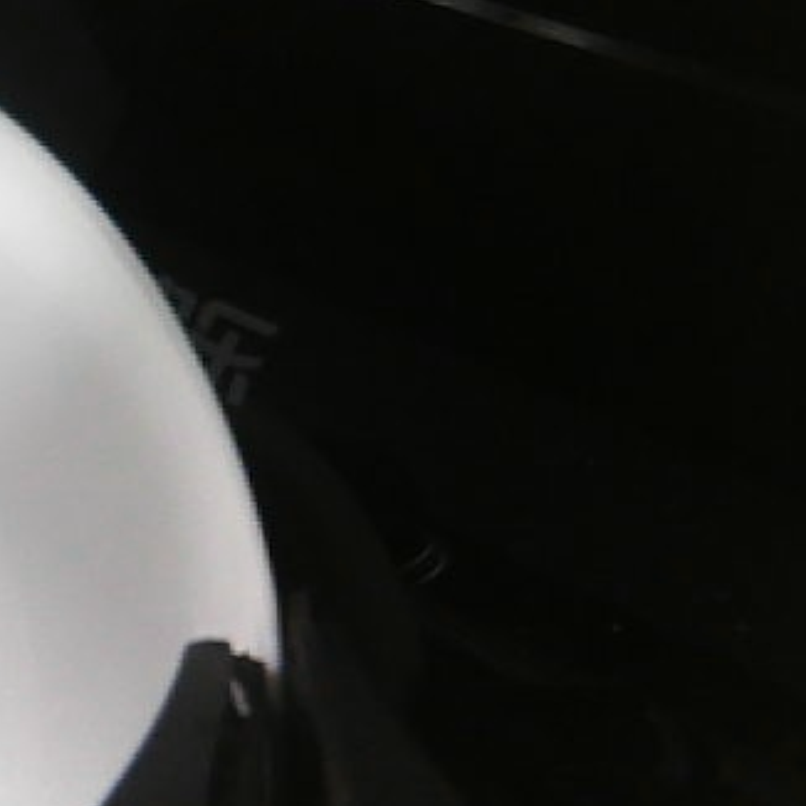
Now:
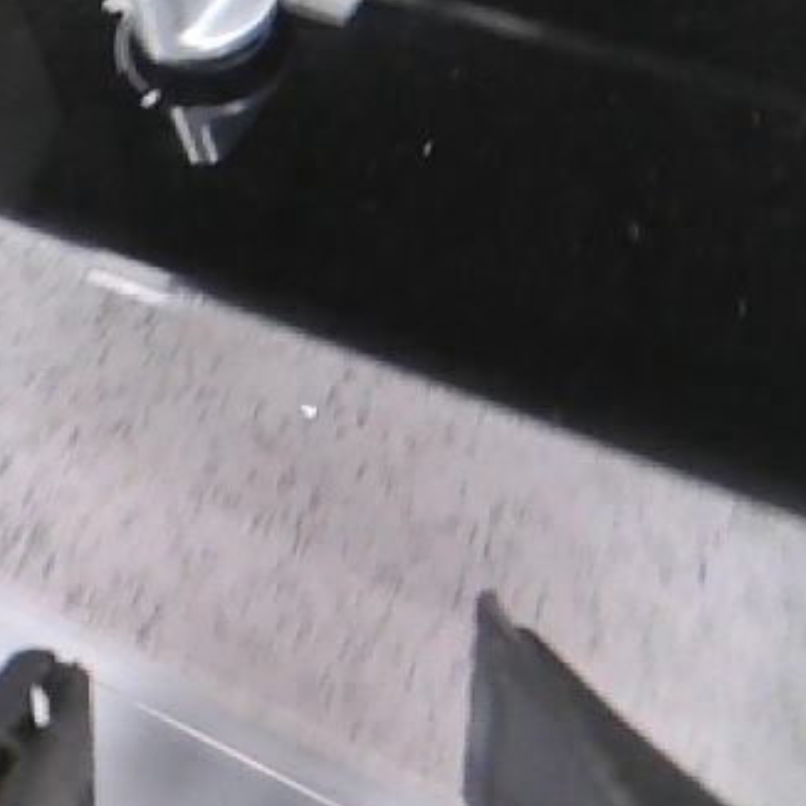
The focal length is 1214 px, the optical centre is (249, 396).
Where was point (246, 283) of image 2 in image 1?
out of view
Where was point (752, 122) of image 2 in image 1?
out of view
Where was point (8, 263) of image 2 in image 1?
out of view
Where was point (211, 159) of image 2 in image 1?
out of view
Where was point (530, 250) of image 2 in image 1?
out of view
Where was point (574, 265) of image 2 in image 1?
out of view
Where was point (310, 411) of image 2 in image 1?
out of view
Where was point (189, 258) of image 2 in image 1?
out of view
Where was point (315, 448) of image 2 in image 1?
out of view
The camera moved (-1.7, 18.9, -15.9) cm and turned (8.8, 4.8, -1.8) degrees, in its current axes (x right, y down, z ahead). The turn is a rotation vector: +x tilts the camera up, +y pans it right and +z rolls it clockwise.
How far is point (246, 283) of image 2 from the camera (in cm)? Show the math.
Match in image 1: out of view, so can't triangulate
Depth by eye ~ 29.4 cm
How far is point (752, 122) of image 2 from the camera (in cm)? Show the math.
Match in image 1: out of view, so can't triangulate
Depth by eye ~ 29.0 cm
